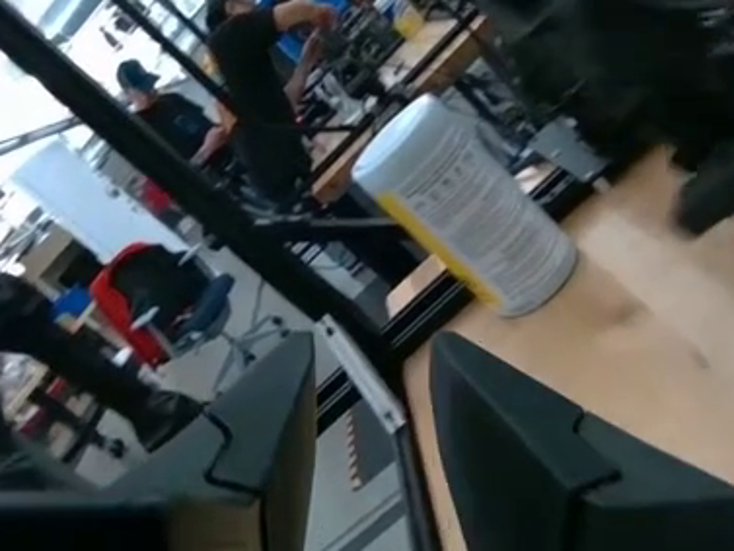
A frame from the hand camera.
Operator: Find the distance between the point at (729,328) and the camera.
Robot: 438 mm.
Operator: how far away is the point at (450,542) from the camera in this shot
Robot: 502 mm.
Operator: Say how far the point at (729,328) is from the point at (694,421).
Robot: 73 mm.
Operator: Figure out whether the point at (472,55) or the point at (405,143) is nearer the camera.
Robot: The point at (405,143).
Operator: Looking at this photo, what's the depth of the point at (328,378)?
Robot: 823 mm.
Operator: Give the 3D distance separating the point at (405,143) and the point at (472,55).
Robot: 1430 mm.
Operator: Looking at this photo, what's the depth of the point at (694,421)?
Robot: 410 mm.
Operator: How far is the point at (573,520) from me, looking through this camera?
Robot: 63 mm.
